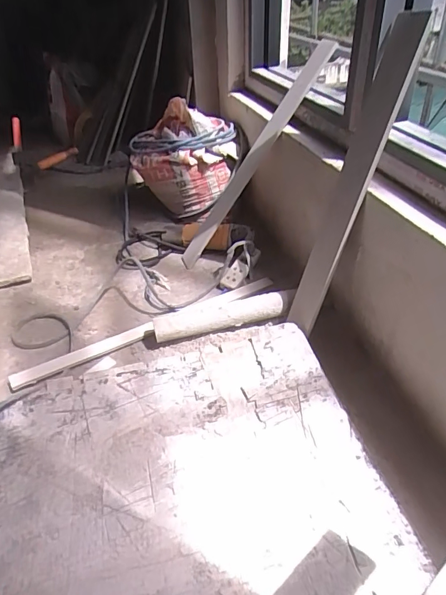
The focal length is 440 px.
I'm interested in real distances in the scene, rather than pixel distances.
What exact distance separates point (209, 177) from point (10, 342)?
619 mm

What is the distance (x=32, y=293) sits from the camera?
104.6 cm

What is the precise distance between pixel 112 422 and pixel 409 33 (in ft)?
2.39

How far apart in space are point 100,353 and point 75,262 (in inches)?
14.31

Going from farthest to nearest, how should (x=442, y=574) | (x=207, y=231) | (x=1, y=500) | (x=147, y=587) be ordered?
(x=207, y=231) > (x=1, y=500) > (x=147, y=587) > (x=442, y=574)

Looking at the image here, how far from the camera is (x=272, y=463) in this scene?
66.8 cm

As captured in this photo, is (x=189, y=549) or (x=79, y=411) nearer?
(x=189, y=549)

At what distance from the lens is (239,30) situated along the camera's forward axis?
1.17 m

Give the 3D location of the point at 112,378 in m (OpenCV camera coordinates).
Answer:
(-0.196, 0.145, 0.779)

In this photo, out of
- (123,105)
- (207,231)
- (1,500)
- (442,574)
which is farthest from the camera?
(123,105)

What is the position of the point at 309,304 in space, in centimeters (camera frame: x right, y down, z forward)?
(16.2, 1.3, 82.1)

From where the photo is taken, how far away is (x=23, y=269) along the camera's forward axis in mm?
1087

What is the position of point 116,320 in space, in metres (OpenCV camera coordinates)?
(-0.237, 0.051, 0.973)

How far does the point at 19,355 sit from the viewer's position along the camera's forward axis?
897 millimetres

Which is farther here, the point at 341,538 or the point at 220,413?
the point at 220,413

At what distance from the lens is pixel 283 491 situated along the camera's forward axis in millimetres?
634

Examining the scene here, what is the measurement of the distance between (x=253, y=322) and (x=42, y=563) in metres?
0.53

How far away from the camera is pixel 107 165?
5.094 ft

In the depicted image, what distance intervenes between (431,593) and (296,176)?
0.78 metres

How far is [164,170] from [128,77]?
1.436ft

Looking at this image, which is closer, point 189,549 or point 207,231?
point 189,549

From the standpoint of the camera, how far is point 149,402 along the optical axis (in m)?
0.75

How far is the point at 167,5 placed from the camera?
45.14 inches
